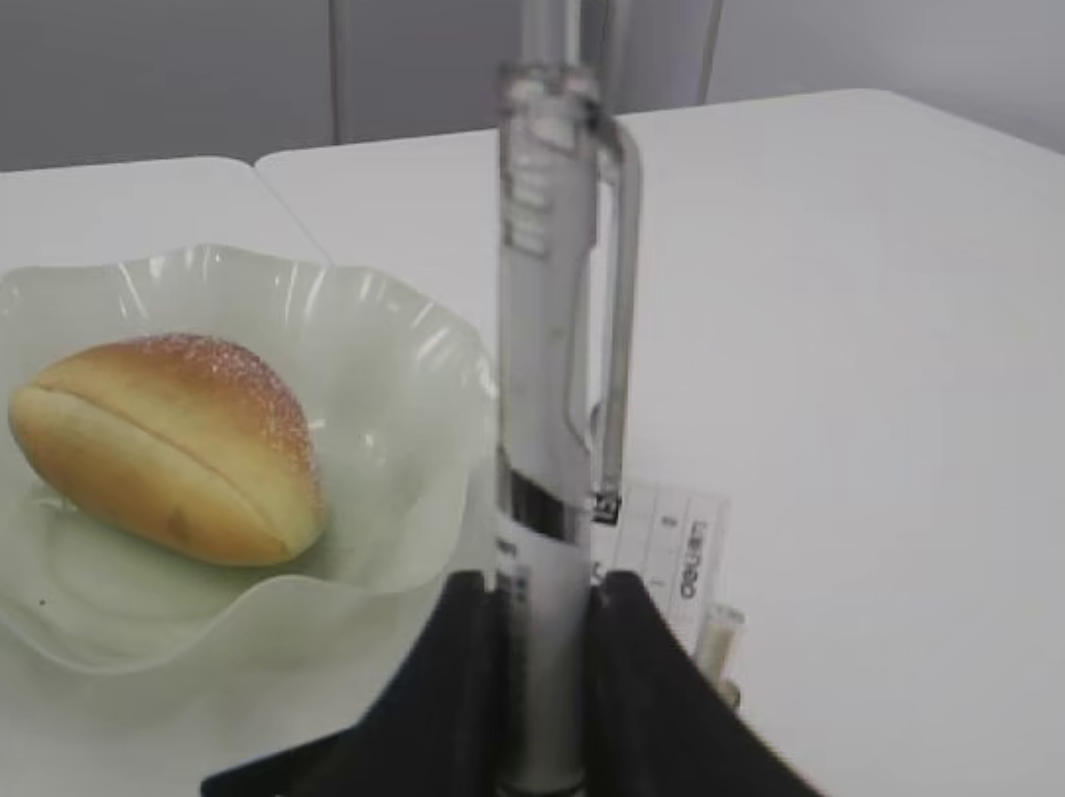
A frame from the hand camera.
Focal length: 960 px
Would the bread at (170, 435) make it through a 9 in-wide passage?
Yes.
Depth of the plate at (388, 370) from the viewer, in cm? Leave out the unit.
37.8
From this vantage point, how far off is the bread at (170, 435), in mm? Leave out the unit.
291
